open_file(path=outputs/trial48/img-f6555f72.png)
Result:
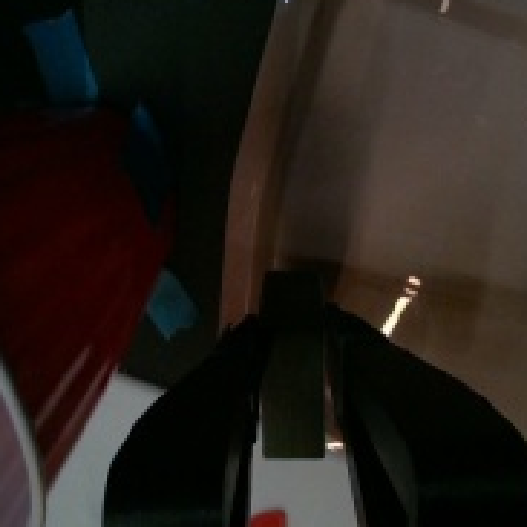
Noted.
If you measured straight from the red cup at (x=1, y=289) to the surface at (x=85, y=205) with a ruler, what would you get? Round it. 4 centimetres.
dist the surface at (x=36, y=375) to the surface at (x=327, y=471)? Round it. 15 centimetres.
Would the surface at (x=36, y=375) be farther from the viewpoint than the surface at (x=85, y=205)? No.
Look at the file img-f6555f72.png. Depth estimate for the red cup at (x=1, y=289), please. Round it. 10 centimetres.
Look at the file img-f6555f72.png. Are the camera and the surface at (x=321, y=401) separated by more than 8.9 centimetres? Yes.
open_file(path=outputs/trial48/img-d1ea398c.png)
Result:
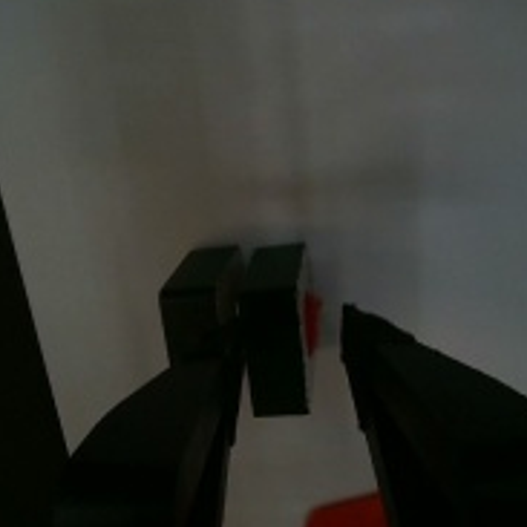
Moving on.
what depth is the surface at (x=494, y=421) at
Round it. 8 centimetres.
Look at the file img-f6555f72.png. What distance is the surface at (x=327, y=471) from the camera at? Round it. 21 centimetres.
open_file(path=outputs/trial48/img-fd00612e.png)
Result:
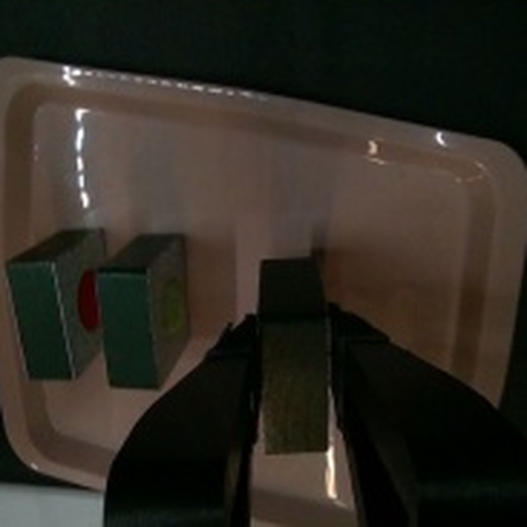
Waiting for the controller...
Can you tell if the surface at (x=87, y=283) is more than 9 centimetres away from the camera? Yes.
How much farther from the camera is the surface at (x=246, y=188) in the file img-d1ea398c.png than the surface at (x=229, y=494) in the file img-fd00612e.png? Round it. 9 centimetres.
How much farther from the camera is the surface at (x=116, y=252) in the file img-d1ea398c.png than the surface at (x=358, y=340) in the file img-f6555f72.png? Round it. 7 centimetres.
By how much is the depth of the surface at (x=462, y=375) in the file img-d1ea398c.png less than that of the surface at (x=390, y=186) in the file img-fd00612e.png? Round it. 7 centimetres.
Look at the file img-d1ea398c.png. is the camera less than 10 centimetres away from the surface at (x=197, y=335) No.
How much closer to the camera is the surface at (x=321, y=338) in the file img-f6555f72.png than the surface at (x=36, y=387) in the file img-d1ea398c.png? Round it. 9 centimetres.
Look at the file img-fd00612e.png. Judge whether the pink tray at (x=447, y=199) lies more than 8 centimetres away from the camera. Yes.
